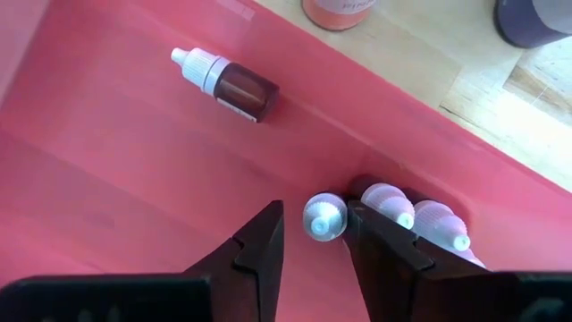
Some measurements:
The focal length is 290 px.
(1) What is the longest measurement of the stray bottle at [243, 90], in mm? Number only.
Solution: 50
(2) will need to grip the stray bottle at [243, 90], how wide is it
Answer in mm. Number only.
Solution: 16
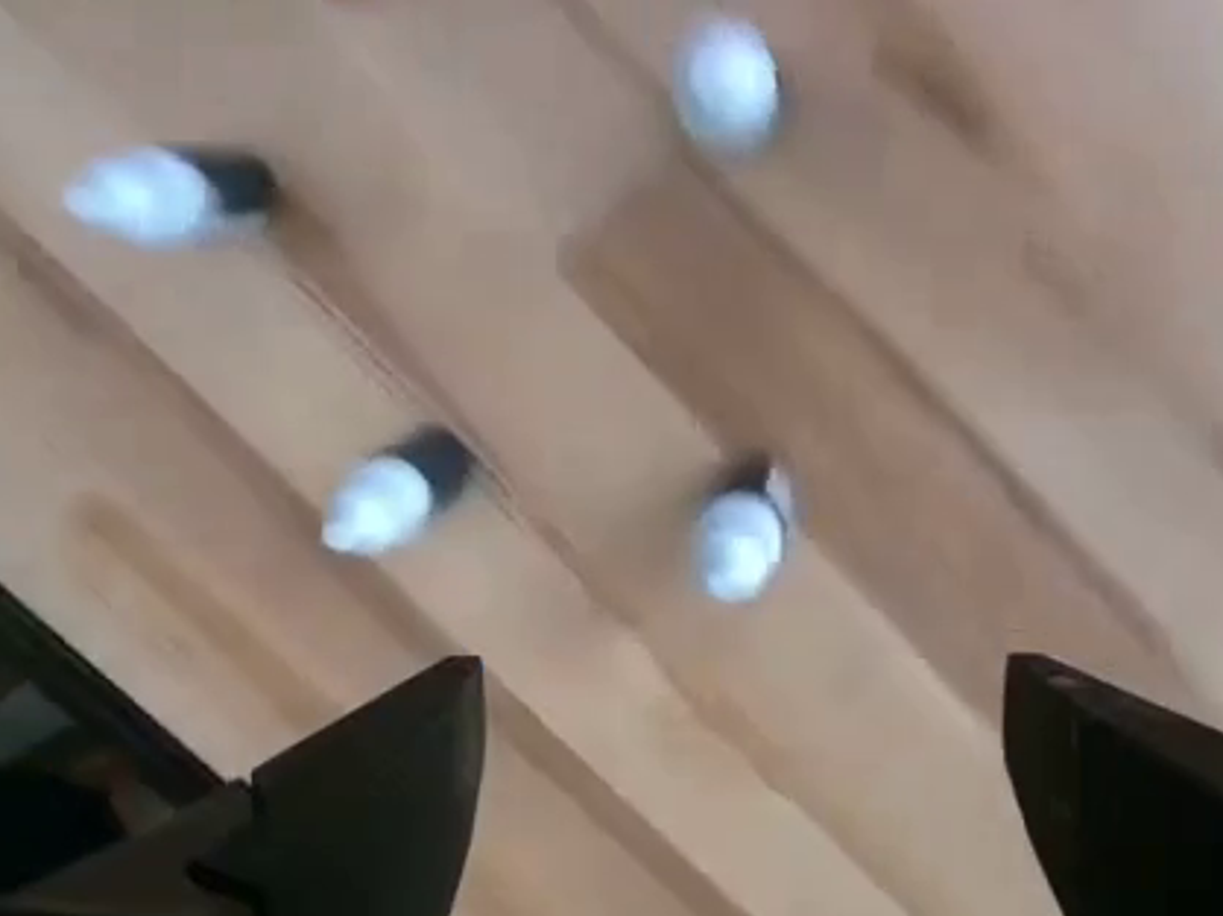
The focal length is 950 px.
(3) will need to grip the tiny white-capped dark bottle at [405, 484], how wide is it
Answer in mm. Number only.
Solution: 18
